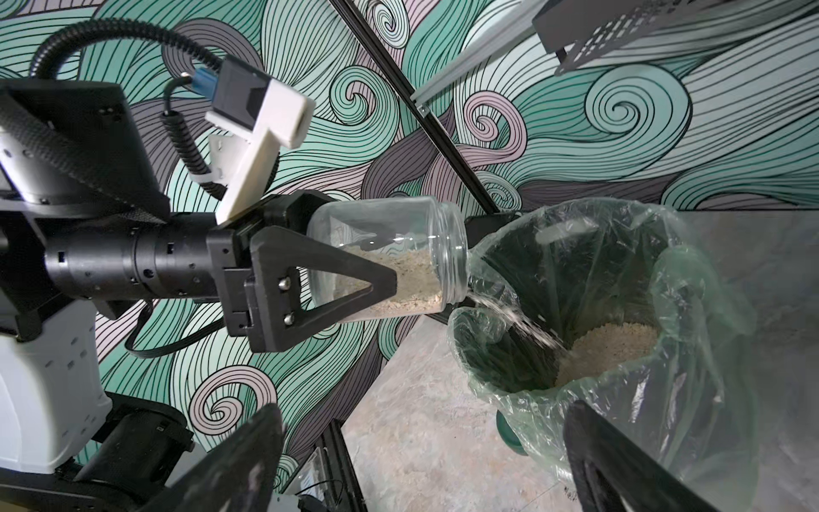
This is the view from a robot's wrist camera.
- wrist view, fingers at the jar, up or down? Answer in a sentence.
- To point right at the jar, the image-frame shift for the gripper is up.
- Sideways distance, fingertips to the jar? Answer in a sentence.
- In the left-right direction, the jar is displaced from the claw by 0.007m to the left.
